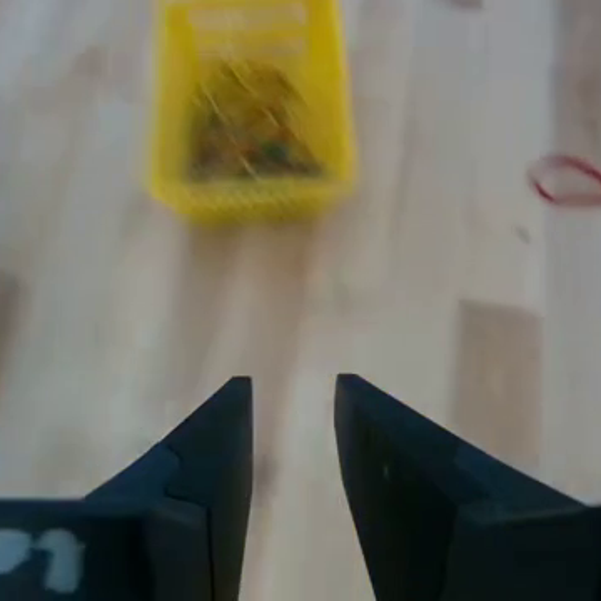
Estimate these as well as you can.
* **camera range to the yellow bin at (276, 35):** 37 cm.
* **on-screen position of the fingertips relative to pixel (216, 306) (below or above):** Below.
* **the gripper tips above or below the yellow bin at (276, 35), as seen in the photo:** Below.
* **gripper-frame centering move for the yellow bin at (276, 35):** Right by 1 cm; up by 10 cm.
